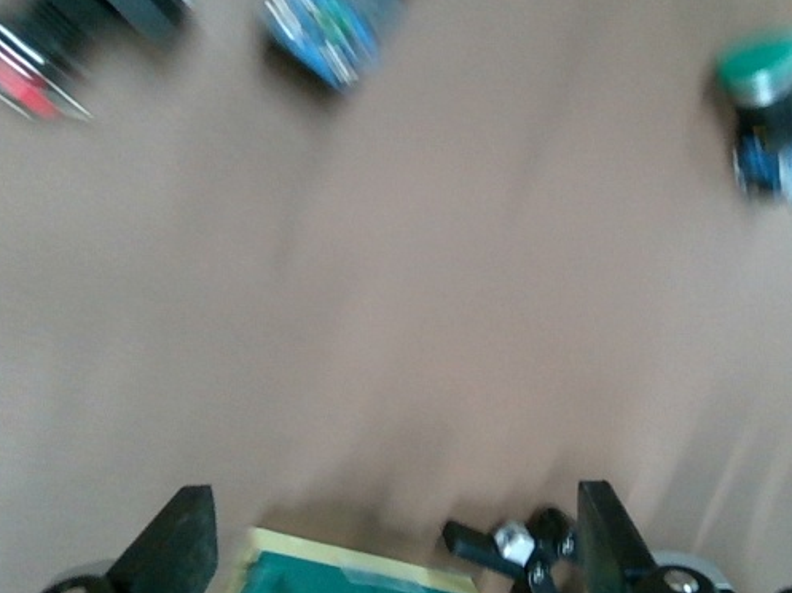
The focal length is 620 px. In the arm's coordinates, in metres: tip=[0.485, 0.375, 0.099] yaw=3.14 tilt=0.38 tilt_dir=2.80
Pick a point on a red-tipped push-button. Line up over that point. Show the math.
Red-tipped push-button: at (61, 3)
Going straight down, the gripper lands at: (323, 358)
Offset right in the image: about -0.075 m
Offset up in the image: about 0.132 m
Image right, in the arm's axes = (cos(yaw), sin(yaw)) = (cos(3.14), sin(3.14)) = (-1.000, 0.002)
Image up, in the arm's axes = (-sin(yaw), cos(yaw)) = (-0.002, -1.000)
Move = offset right * image right + offset up * image up = -0.075 * (-1.000, 0.002) + 0.132 * (-0.002, -1.000) = (0.075, -0.132) m
Target = tip + move = (0.485, 0.375) + (0.075, -0.132) = (0.560, 0.243) m
Length of the move = sqrt(0.075^2 + (-0.132)^2) = 0.152 m
Lined up already (within 0.02 m)? 0.152 >= 0.02, so no
